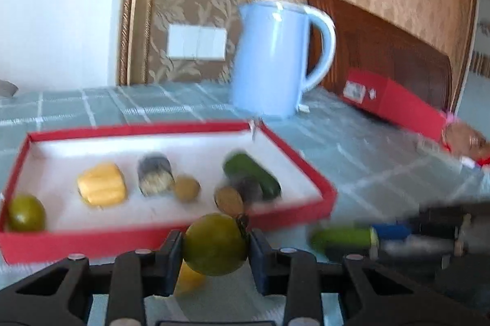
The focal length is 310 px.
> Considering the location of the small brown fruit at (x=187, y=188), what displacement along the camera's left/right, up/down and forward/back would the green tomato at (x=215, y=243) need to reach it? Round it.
1 inch to the left; 0 inches up; 6 inches forward
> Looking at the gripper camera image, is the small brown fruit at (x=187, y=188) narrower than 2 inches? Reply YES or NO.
YES
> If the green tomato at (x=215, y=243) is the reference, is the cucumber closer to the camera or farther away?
Farther
